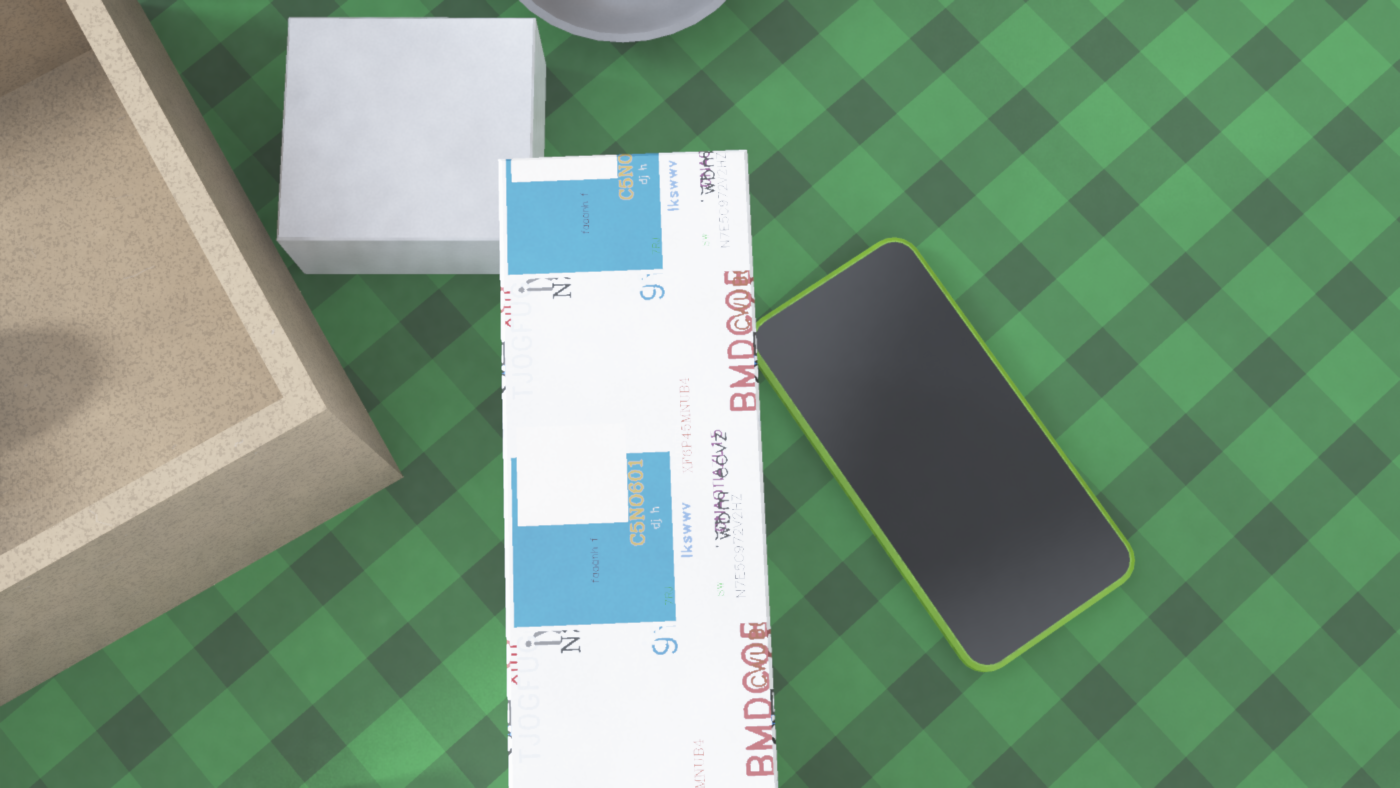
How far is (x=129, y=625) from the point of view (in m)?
0.546

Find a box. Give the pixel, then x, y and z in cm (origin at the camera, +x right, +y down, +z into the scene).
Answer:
(404, 140), at (-9.7, -8.3, 54.6)

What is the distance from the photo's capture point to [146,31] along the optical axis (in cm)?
56.2

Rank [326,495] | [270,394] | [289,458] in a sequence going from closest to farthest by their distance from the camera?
[289,458] < [326,495] < [270,394]

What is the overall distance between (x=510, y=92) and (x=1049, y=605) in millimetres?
246

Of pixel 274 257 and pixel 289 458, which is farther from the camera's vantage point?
pixel 274 257

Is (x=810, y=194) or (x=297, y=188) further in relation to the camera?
(x=810, y=194)

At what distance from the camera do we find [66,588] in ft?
1.536

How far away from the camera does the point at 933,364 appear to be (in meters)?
0.566

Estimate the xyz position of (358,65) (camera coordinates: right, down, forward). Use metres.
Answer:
(-0.113, -0.109, 0.552)

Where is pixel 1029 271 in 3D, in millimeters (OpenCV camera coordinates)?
(115, -43, 581)

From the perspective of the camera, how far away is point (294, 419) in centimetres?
44.8

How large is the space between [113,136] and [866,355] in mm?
275

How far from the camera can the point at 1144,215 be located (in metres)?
0.585

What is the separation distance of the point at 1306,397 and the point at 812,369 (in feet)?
0.560

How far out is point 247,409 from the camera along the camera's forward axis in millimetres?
567

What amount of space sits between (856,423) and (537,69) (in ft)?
0.529

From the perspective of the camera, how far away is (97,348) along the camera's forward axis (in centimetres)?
57.1
